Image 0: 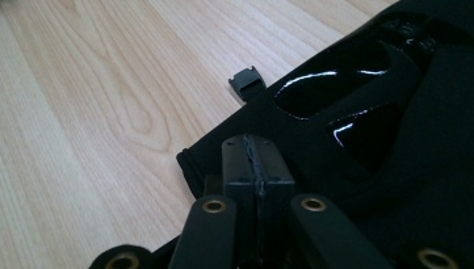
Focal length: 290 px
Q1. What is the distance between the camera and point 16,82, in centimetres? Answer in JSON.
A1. {"result_cm": 15.2}

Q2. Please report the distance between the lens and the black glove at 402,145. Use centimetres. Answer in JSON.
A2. {"result_cm": 9.9}

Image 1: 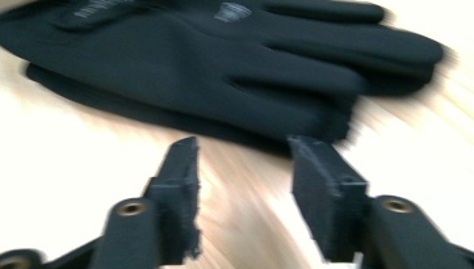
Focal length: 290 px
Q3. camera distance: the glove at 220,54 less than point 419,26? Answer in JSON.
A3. {"result": true}

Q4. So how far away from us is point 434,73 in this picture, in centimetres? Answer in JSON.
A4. {"result_cm": 16.0}

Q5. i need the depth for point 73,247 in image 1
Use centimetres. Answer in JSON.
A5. {"result_cm": 11.7}

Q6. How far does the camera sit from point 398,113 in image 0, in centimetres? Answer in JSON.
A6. {"result_cm": 10.4}

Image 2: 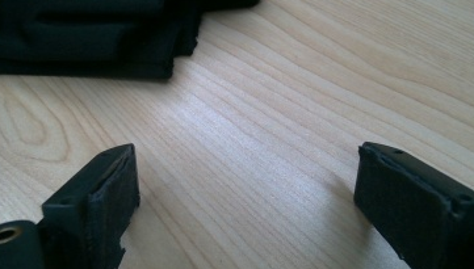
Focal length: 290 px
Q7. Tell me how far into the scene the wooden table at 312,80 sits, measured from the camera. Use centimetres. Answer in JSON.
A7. {"result_cm": 13.2}

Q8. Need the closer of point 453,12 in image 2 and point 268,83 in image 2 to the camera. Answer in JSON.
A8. {"result": "point 268,83 in image 2"}

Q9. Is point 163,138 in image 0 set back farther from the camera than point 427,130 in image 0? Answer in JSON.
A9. {"result": true}

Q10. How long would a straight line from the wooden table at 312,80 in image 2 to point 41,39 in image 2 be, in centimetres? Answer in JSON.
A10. {"result_cm": 12.1}

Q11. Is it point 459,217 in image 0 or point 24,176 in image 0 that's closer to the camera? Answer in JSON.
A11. {"result": "point 459,217 in image 0"}

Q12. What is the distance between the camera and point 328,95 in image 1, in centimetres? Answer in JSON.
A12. {"result_cm": 13.1}

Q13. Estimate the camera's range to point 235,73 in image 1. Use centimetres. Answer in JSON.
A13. {"result_cm": 14.3}

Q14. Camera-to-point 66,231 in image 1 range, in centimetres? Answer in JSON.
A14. {"result_cm": 12.1}

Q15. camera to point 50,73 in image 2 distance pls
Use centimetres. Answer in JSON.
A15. {"result_cm": 12.6}

